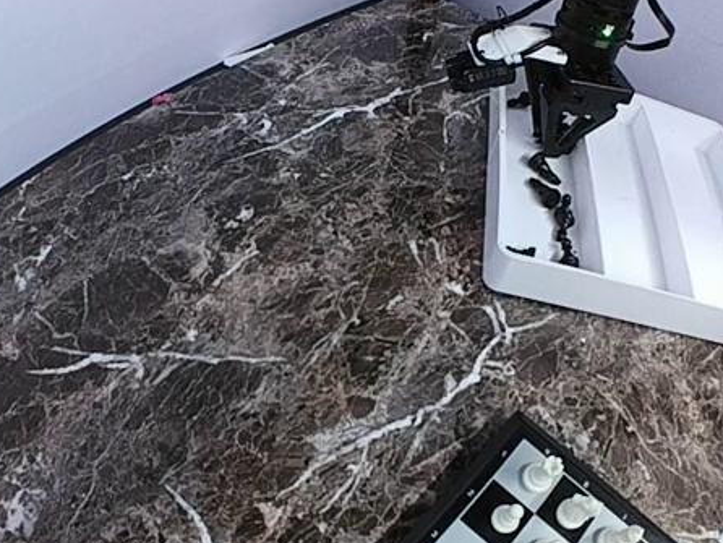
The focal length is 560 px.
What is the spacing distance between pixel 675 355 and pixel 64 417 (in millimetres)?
429

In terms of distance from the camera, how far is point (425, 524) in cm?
27.4

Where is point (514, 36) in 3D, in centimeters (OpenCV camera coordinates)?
(12.4, -19.0, 41.2)

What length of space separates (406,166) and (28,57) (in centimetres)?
33.3

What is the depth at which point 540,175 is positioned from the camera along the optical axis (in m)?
0.463

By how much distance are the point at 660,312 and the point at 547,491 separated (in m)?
0.171

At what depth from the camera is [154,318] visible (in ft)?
1.143

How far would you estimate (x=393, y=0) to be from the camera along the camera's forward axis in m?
0.655

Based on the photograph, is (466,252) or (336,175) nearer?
(466,252)

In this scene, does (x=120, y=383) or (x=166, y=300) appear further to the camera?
(x=166, y=300)

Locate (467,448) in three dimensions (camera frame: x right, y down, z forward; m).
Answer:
(0.064, 0.106, 0.319)

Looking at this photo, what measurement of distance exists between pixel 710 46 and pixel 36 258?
0.732m

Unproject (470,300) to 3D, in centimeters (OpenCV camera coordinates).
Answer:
(7.7, 2.0, 38.4)

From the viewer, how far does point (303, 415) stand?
321mm

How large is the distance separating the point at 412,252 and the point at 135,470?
24.1 cm

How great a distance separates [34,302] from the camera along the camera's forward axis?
344mm

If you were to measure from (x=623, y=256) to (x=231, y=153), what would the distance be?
1.099 ft

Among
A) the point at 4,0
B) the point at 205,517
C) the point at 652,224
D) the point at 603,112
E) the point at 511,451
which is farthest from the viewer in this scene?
the point at 652,224

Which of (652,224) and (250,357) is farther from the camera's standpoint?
(652,224)

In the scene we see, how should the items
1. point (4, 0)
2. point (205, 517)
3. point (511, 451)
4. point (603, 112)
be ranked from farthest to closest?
point (603, 112) > point (4, 0) > point (511, 451) > point (205, 517)

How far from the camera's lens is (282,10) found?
1.915 feet

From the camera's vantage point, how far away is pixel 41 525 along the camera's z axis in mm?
258

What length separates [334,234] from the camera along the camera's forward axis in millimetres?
407
